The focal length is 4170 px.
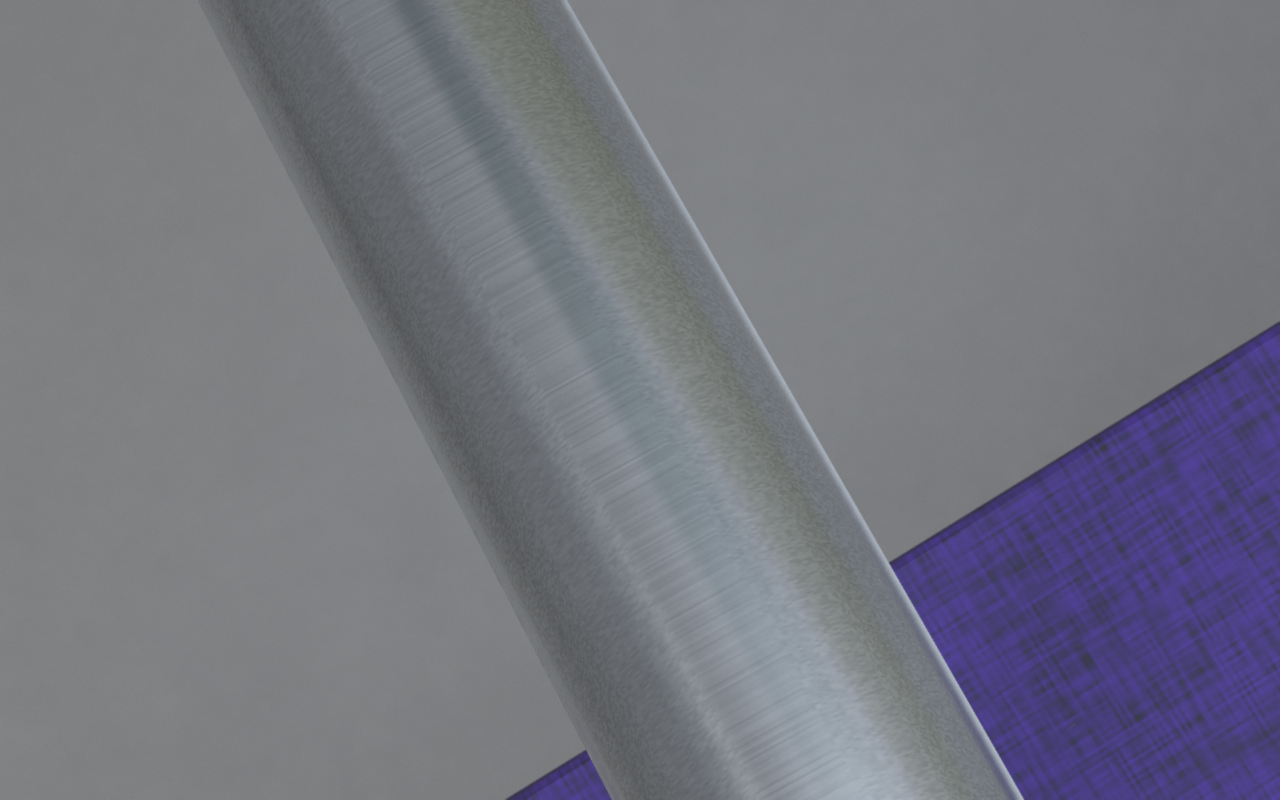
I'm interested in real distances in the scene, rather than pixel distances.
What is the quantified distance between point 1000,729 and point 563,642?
645mm

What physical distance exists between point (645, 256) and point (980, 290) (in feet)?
5.162

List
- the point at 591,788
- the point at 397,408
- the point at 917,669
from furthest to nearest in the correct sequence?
the point at 397,408, the point at 591,788, the point at 917,669

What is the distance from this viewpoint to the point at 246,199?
81.78 inches

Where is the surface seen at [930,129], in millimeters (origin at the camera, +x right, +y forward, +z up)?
(145, 2078, 135)

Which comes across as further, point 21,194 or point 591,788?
point 21,194

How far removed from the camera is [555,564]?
0.498 metres

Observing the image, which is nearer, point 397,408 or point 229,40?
point 229,40

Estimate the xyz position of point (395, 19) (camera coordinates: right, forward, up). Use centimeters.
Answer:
(-3.1, 52.7, 4.8)

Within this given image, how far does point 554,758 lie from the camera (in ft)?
6.785

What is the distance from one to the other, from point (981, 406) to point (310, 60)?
1.557 meters

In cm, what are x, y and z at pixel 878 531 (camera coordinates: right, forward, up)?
(11.9, 207.2, -6.5)

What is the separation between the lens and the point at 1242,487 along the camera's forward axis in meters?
1.134

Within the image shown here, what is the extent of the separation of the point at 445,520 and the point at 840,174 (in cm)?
26.2

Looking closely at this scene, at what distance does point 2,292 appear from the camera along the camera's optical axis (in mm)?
2076

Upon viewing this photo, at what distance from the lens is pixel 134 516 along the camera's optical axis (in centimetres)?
207.2

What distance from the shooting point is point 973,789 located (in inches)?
18.87

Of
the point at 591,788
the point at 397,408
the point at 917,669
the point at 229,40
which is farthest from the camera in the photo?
the point at 397,408

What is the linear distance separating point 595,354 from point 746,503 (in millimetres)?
27

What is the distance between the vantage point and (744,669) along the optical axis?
0.482 m

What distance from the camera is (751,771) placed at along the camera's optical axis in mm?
477

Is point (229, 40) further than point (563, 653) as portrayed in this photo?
Yes

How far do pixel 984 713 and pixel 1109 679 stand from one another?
35mm
